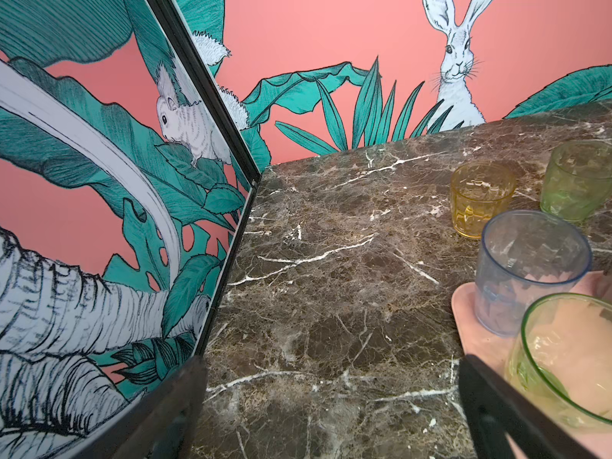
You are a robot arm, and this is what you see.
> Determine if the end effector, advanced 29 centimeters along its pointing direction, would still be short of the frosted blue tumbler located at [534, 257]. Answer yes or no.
No.
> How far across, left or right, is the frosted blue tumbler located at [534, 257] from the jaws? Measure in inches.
right by 8.6
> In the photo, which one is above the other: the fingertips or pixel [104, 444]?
The fingertips.
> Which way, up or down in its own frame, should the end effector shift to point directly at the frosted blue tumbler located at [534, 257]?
down
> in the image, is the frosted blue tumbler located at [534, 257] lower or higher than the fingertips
Higher.
